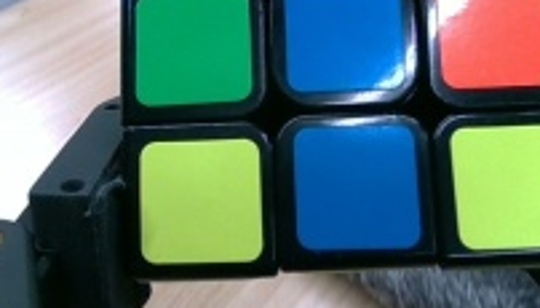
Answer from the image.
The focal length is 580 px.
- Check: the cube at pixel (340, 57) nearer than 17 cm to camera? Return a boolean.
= True
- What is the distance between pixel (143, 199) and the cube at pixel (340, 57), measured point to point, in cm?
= 3.3
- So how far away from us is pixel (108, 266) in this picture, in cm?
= 7.6
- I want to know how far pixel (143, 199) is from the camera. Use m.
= 0.080
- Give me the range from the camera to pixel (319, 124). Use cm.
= 7.8
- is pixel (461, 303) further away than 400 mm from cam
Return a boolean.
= False
